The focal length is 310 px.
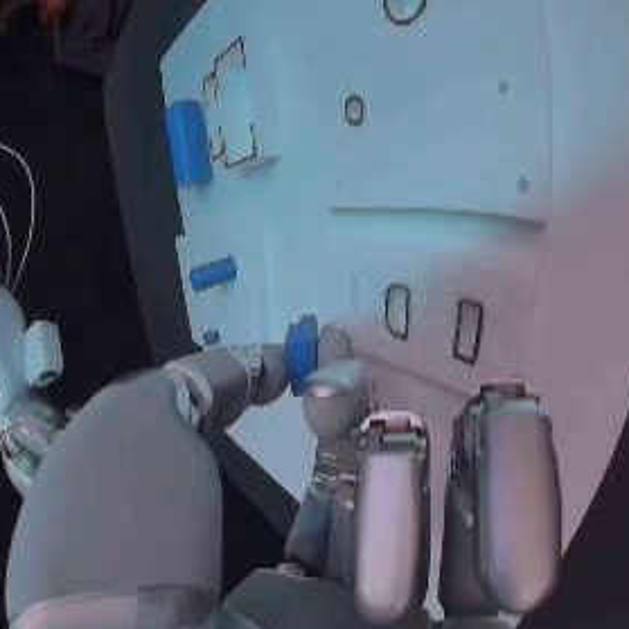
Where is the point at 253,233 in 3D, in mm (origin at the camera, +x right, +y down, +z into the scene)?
(-47, -53, 239)

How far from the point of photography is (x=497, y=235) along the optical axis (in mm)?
122

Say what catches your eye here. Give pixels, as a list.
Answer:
- small blue peg (303, 343)

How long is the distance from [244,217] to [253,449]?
22.7 cm

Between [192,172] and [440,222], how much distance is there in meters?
0.206

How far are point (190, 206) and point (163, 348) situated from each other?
0.318 m

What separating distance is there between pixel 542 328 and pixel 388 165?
9.0 centimetres

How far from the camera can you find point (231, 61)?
183mm

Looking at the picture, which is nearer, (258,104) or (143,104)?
(258,104)

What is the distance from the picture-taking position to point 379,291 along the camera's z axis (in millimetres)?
166

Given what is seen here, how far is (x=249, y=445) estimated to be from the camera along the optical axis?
0.362 metres

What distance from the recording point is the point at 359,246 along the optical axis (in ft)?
0.566

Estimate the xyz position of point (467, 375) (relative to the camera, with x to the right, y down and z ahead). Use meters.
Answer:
(0.075, 0.021, 0.138)

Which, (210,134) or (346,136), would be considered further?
(210,134)

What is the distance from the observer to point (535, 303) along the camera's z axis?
0.114 metres

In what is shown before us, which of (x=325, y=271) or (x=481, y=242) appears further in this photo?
(x=325, y=271)

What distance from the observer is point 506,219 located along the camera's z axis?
11.9 cm

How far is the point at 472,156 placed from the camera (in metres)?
0.116
